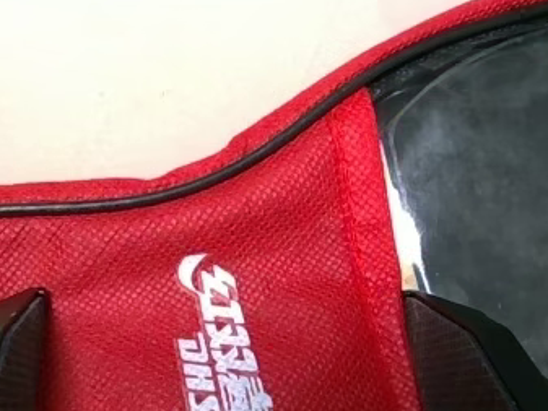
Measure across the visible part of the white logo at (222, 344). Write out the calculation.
Real size ≈ 1.3 cm
Edges: (179, 358), (247, 336)
Size in pixels = sqrt((247 - 179)^2 + (358 - 336)^2) = 71 px
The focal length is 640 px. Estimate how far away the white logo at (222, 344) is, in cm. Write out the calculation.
Distance from the camera = focal length * real size / size in pixels = 640 * 1.3 / 71 = 11.7 cm
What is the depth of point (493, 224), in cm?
12.5
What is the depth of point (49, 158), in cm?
13.9
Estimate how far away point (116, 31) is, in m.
0.145
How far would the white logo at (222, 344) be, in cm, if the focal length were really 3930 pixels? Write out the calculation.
Distance from the camera = focal length * real size / size in pixels = 3930 * 1.3 / 71 = 72.0 cm
